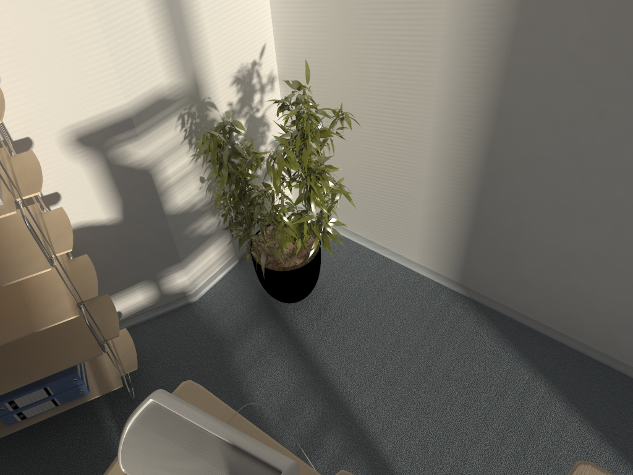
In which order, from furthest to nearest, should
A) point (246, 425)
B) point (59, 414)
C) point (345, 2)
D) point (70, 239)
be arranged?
point (59, 414)
point (345, 2)
point (70, 239)
point (246, 425)

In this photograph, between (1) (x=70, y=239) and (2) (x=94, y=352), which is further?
(2) (x=94, y=352)

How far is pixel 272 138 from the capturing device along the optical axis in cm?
275

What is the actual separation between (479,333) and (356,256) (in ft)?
2.40

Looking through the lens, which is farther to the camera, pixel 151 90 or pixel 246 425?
pixel 151 90

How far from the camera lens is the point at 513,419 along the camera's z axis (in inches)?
87.7

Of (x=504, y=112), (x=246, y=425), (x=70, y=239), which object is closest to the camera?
(x=246, y=425)

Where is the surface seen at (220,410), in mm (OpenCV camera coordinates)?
(-269, 483, 1532)

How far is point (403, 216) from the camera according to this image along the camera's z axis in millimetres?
2639

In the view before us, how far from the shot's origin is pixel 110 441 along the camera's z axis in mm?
2252

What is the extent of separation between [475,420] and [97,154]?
1805 mm

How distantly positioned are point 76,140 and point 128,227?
1.52ft

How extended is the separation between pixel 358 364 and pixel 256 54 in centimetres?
144

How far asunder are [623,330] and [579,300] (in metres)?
0.20

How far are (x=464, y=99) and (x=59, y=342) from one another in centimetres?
181

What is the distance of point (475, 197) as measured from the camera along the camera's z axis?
229cm

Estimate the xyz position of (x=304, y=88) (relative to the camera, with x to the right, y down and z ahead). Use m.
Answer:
(-0.05, -0.57, 2.10)

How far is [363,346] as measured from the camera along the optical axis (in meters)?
2.50

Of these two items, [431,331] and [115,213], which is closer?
[115,213]

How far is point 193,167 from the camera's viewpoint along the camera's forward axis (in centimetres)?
237

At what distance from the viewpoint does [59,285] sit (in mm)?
2017

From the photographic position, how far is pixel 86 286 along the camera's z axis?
2009 millimetres

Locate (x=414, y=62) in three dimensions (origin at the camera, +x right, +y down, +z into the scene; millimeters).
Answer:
(370, -659, 2069)
